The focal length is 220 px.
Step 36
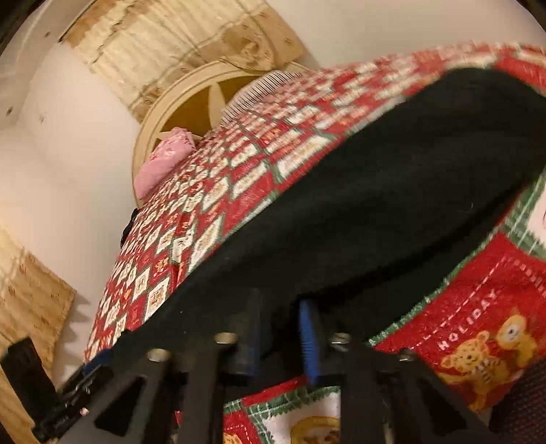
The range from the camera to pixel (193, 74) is 139.4 cm.
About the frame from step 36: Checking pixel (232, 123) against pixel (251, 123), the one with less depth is pixel (251, 123).
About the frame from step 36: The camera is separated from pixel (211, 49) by 135.1 cm.
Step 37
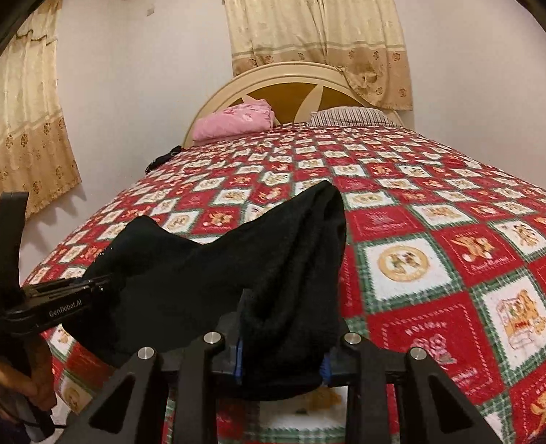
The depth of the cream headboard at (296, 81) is 149.9 cm.
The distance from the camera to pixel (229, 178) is 58.8 cm.
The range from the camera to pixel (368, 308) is 15.4 cm.
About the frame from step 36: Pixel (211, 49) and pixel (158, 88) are 52.4 cm apart.
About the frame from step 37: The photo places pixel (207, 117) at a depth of 146.5 cm.
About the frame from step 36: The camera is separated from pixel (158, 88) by 141.3 cm.
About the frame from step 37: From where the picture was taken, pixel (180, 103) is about 170.7 cm away.
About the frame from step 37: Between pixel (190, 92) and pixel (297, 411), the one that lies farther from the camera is pixel (190, 92).
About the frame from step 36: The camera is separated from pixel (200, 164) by 88.0 cm.
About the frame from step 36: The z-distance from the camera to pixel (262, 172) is 32.8 cm.
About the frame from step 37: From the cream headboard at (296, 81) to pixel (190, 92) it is 92.4 cm.
